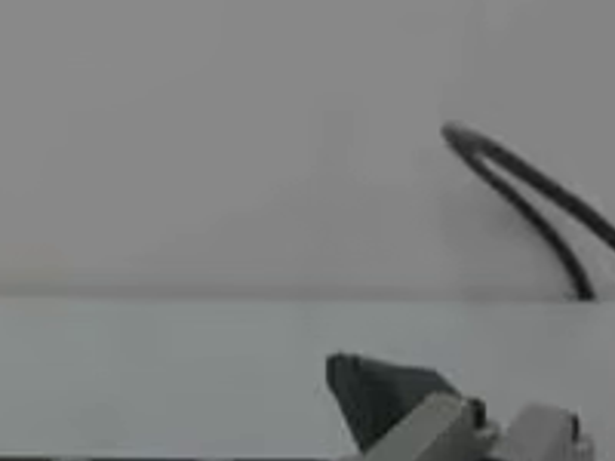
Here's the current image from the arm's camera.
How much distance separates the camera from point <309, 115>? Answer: ~51.0 cm.
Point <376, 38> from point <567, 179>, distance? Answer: ~12.5 cm.
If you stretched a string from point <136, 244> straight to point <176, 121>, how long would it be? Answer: ~6.9 cm.
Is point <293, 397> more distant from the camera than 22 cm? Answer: Yep.
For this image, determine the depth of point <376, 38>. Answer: ~50.0 cm.
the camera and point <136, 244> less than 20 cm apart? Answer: Nope.
